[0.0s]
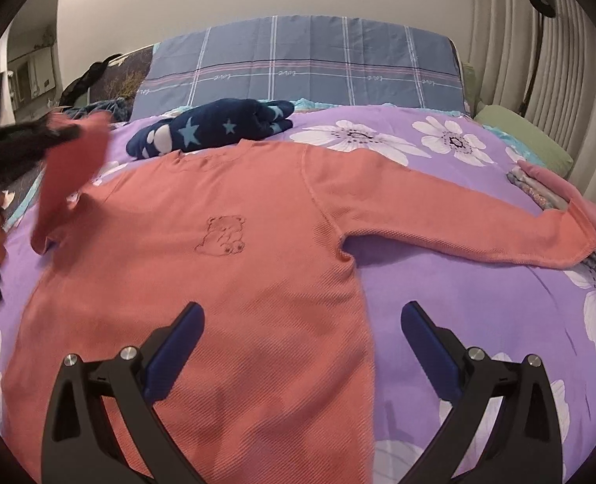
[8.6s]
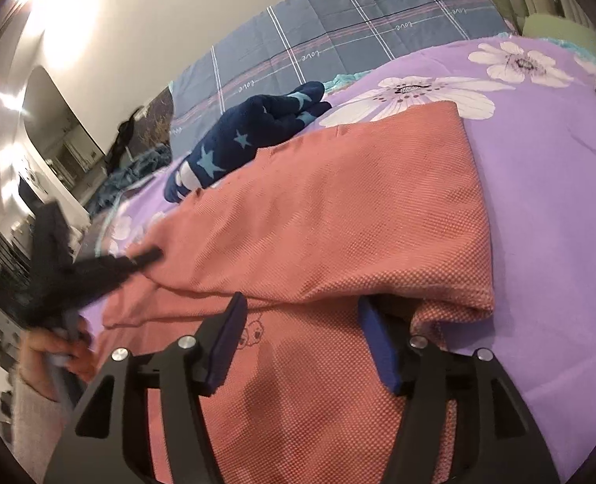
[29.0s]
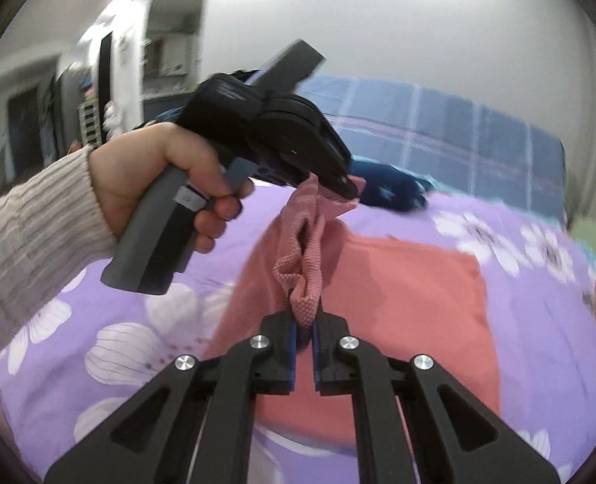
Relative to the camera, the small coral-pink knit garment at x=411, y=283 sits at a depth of 0.252 meters.
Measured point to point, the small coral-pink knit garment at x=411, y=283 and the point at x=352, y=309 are 0.086 meters apart.
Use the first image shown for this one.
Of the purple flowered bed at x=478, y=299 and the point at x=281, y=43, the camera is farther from the point at x=281, y=43.
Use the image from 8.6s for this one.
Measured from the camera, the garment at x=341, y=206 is 0.144 meters away.
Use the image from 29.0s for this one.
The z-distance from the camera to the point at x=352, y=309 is 0.222 meters.
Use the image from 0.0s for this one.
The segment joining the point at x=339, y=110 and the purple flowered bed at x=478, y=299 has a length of 0.556 meters.
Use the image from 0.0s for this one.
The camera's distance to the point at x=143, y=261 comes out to 0.196 meters.
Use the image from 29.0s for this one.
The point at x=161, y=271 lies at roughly 0.116 meters from the camera.
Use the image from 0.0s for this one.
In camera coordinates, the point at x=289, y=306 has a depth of 0.166 meters.
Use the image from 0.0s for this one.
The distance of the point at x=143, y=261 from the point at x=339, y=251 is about 0.182 meters.
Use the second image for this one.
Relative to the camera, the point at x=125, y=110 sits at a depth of 1.055 meters.
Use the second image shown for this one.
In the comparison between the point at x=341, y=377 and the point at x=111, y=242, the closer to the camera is the point at x=341, y=377.
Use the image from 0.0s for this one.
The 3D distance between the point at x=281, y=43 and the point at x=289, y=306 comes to 1.013 meters.
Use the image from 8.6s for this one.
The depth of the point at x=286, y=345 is 0.112 meters.
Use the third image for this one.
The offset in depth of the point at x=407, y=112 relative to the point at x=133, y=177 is 0.743 meters.
